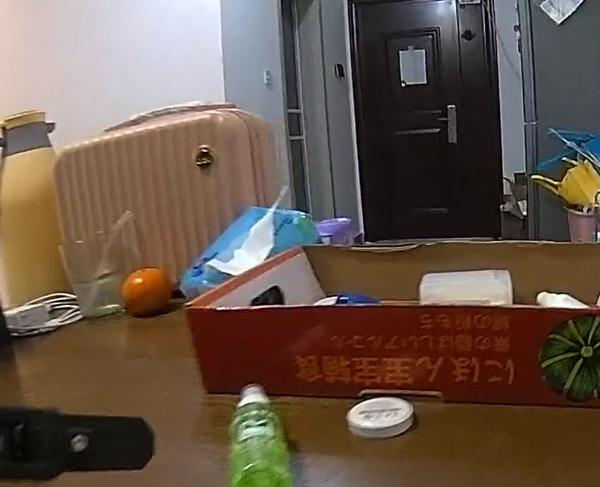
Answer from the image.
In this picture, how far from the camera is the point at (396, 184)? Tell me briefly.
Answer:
Its depth is about 5.03 m.
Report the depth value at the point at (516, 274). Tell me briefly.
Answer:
Roughly 0.57 m.
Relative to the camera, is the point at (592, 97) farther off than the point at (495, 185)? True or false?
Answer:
False
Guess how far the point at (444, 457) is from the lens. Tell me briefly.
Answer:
It's roughly 0.32 m from the lens.
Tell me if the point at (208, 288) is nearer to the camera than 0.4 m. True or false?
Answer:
False
